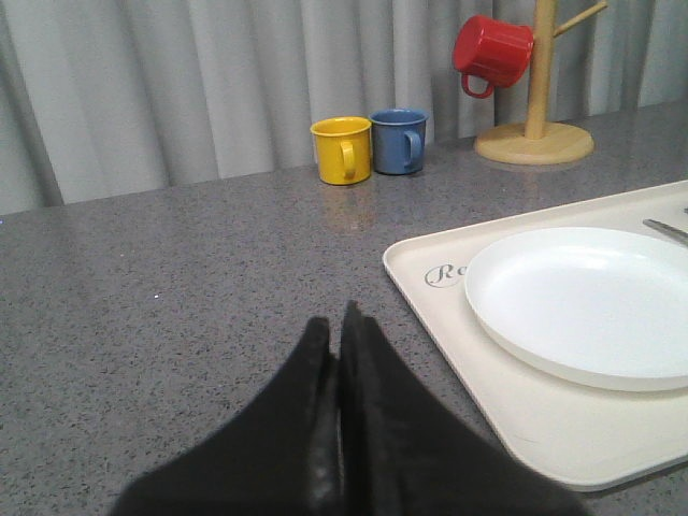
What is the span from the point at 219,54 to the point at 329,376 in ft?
2.047

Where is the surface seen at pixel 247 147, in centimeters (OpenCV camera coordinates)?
(-13.2, -11.7, 71.4)

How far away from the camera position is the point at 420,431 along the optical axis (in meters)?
0.073

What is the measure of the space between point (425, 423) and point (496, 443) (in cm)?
24.3

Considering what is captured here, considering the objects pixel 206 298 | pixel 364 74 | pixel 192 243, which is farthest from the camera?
pixel 364 74

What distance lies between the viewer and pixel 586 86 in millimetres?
811

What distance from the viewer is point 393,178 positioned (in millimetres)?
668

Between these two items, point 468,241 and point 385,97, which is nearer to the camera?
point 468,241

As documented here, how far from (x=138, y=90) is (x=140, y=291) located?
11.64 inches

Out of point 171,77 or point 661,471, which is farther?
point 171,77

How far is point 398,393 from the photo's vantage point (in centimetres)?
8.5

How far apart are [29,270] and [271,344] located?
0.302 metres

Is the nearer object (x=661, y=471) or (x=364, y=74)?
(x=661, y=471)

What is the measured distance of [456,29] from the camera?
0.726 m

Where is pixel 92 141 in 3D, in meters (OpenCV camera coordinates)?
(-0.314, -0.116, 0.662)

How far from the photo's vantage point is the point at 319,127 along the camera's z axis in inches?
26.71

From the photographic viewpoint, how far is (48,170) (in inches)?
26.97

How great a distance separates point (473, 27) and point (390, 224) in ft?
0.894

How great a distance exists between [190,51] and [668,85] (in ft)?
2.361

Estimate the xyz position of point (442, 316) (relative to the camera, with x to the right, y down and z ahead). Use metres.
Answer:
(0.073, 0.062, 0.398)

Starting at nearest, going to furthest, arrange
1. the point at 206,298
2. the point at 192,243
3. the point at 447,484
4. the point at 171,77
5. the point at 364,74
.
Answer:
1. the point at 447,484
2. the point at 206,298
3. the point at 192,243
4. the point at 171,77
5. the point at 364,74

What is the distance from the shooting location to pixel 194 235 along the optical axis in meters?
0.570

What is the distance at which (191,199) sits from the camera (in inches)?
26.35
